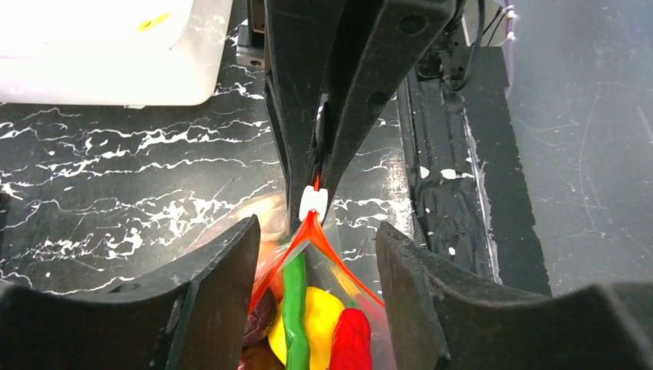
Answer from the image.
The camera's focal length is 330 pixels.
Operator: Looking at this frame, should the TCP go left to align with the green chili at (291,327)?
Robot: Yep.
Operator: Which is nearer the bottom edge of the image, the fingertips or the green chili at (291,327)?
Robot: The green chili at (291,327).
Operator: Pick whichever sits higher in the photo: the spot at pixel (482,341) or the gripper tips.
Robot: The gripper tips.
